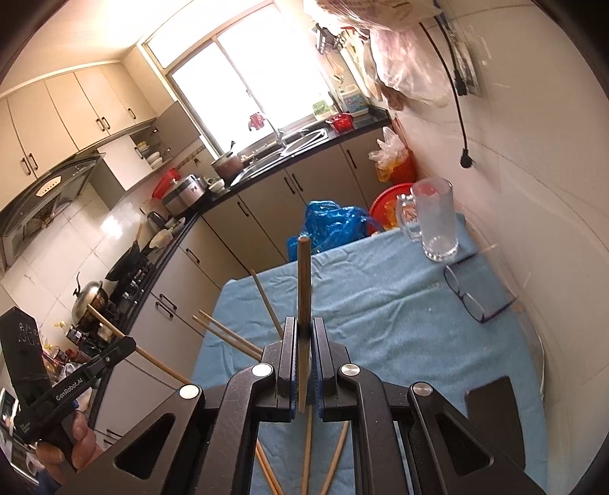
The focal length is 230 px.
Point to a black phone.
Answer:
(492, 414)

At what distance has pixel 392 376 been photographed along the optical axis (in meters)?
0.31

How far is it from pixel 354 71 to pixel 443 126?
36.75 inches

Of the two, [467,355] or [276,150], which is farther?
[276,150]

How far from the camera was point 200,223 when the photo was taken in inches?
61.23

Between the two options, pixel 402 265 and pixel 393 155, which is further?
pixel 393 155

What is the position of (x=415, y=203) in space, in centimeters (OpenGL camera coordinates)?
(21.1, 11.0, -38.2)

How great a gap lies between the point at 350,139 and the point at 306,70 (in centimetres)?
83.1

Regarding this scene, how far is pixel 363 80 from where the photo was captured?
99.7 cm

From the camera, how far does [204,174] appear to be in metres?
1.87

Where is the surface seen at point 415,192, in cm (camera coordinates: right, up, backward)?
(20.8, 12.9, -37.5)

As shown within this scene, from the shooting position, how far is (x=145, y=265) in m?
1.26

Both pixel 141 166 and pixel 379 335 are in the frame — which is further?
pixel 141 166

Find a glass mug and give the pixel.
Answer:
(435, 221)

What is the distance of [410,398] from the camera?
6.2 cm

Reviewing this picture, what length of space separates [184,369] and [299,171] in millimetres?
1318

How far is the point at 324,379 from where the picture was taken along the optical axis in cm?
7.7

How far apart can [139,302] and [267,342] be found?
865 millimetres

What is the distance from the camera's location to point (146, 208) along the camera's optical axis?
166.0cm
